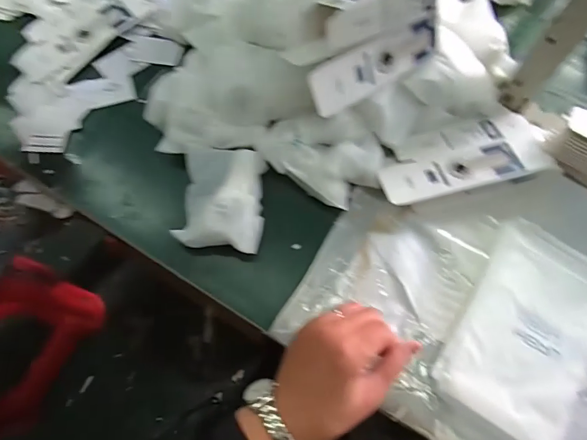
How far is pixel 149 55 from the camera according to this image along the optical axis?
0.560m

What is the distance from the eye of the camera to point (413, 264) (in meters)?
0.446

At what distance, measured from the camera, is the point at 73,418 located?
39.38 inches

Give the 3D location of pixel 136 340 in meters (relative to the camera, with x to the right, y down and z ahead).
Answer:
(-0.434, 0.333, 1.107)

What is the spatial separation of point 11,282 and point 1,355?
0.155 metres

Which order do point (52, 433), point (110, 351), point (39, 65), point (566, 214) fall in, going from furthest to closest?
point (110, 351)
point (52, 433)
point (39, 65)
point (566, 214)

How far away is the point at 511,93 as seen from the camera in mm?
507

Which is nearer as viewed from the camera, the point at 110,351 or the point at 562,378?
the point at 562,378

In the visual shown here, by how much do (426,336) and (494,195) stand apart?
19.6cm

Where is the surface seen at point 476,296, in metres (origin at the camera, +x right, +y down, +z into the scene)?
(0.197, 0.082, 0.431)

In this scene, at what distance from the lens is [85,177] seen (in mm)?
493

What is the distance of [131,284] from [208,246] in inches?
32.85

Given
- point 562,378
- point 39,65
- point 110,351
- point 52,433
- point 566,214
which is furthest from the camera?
point 110,351

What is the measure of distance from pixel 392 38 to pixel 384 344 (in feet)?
1.012

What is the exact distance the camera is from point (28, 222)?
25.45 inches

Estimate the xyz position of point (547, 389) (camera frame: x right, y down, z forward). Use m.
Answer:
(0.254, 0.169, 0.400)

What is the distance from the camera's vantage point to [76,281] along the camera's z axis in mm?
1156

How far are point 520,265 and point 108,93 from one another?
553 millimetres

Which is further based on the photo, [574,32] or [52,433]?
[52,433]

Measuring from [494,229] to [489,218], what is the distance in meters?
0.017

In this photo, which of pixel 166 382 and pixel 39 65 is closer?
pixel 39 65

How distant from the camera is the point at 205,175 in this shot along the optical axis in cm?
47.4

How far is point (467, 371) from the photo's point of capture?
15.89 inches
